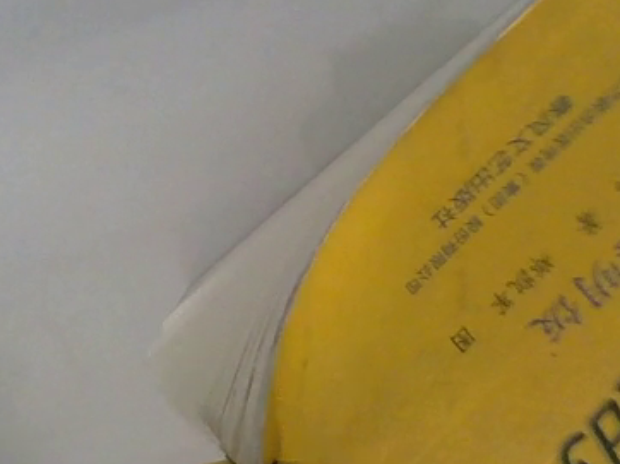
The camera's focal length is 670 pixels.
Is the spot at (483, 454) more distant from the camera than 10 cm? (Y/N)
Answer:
Y
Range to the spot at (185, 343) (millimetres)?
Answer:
145 mm
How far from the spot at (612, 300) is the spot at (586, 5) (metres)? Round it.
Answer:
0.05 m
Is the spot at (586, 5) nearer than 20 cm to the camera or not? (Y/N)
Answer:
Y
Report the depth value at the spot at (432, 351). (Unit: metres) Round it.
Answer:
0.13 m
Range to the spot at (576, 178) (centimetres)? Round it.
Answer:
13 cm
